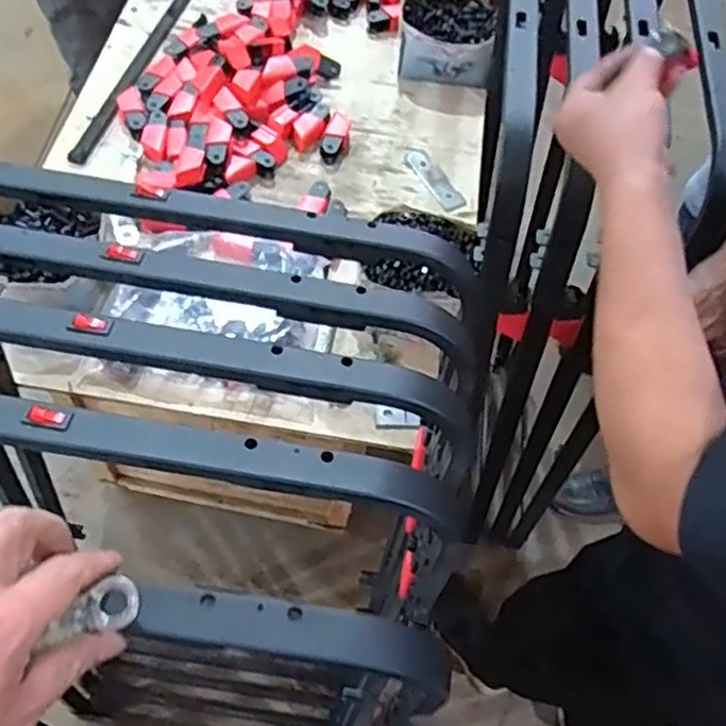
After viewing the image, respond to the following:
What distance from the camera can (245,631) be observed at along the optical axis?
401 millimetres

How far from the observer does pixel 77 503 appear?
1.545 m

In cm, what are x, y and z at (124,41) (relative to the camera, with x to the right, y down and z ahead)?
(-38.2, -51.4, 113.8)

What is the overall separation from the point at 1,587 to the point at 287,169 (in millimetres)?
786

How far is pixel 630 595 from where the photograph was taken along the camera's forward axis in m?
0.689

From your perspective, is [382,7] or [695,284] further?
[382,7]

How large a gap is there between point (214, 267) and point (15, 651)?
12.20 inches

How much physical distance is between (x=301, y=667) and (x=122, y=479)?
521 millimetres

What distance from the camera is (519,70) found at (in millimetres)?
699

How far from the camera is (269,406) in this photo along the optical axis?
0.824 metres

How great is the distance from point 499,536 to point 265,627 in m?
1.149

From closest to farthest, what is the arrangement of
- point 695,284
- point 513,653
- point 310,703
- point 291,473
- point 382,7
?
point 291,473
point 695,284
point 513,653
point 382,7
point 310,703

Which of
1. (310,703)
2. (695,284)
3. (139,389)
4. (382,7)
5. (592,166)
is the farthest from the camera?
(310,703)

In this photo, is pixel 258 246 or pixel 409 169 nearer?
pixel 258 246

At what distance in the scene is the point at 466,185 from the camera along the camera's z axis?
1038 mm

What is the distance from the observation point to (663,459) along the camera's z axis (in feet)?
1.468

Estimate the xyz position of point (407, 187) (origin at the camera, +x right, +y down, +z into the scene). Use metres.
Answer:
(0.064, -0.254, 1.035)

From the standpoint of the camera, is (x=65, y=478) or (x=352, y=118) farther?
(x=65, y=478)

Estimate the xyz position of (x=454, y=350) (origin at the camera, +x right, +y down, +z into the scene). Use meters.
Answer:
(0.073, -0.010, 0.572)

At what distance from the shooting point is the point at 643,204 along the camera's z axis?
484 mm

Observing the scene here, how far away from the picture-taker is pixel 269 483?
0.456 meters

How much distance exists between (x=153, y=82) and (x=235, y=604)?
900mm

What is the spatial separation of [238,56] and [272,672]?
1.086m
